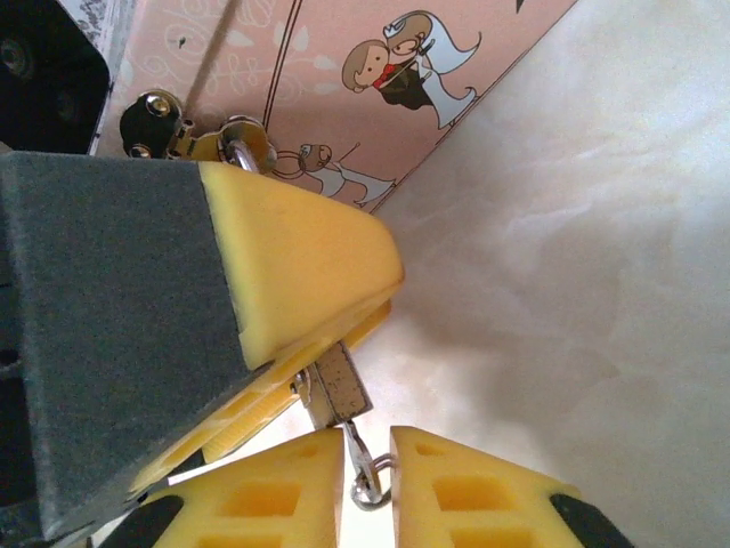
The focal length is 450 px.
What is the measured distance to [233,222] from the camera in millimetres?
72

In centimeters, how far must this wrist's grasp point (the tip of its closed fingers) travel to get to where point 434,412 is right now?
3.5

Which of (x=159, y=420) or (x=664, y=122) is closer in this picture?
(x=159, y=420)

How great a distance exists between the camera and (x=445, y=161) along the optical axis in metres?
0.135

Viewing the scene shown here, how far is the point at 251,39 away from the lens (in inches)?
3.78

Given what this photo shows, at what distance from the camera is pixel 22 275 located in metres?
0.066

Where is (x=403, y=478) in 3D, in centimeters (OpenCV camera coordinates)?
(0.6, 3.1, 6.9)

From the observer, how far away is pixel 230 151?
0.373 feet

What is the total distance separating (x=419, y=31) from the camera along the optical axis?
0.340 feet

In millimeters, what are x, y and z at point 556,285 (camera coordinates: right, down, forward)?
(43, 2, 100)

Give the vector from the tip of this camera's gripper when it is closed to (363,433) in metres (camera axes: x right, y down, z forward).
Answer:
(-0.001, 0.015, 0.052)

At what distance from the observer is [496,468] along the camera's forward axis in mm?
72

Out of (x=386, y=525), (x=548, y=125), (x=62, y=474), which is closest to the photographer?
(x=62, y=474)

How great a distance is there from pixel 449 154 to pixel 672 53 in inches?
2.31

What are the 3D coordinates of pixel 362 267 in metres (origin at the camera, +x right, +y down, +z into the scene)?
(-0.001, -0.002, 0.085)

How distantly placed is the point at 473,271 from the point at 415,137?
0.145ft

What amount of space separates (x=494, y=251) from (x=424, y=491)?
0.221ft

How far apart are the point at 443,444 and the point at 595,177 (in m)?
0.065

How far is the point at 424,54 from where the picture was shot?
0.359ft

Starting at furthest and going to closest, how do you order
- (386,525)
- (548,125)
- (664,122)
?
(386,525), (548,125), (664,122)

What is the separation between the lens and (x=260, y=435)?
198mm

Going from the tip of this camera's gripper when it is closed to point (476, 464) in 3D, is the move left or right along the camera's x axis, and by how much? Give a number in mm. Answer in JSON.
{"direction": "right", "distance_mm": 17}

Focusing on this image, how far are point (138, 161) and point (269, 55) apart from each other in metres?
0.044

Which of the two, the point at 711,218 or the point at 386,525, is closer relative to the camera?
the point at 711,218

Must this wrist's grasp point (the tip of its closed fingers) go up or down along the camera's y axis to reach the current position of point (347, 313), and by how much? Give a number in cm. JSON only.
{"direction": "up", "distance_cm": 2.9}

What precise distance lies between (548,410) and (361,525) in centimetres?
7.6
